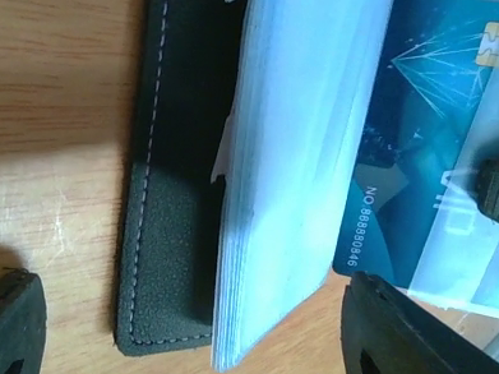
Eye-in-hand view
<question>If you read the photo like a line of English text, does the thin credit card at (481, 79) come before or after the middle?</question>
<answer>After.</answer>
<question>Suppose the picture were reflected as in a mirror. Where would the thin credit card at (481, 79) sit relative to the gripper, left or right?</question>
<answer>Left.</answer>
